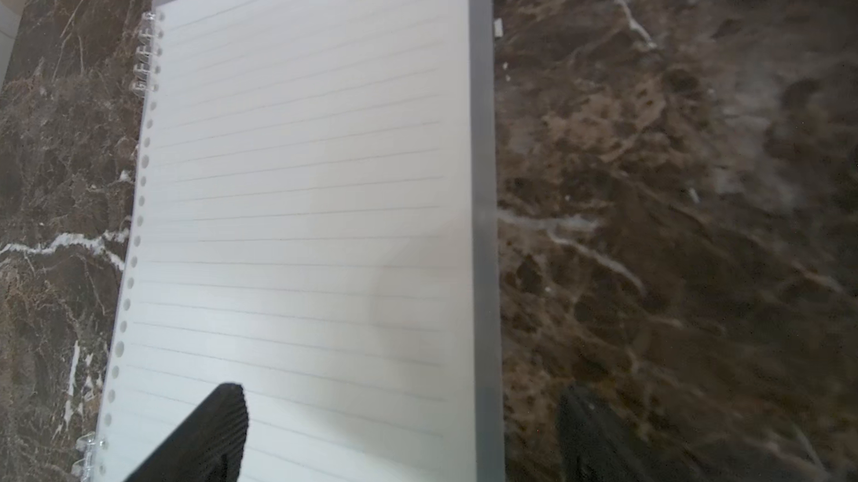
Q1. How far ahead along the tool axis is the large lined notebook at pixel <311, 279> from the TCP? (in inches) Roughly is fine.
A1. About 2 in along the axis.

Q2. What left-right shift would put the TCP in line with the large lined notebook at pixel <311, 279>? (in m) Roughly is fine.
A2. Maybe 0.03 m to the left.

